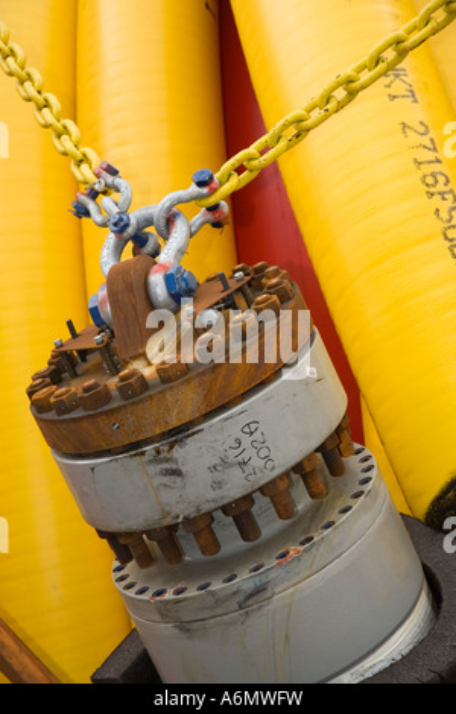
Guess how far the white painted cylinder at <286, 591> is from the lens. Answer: 1.97 m.
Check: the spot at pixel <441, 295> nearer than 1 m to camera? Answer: No.
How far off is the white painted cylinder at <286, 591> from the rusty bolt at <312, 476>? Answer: 0.21 m.
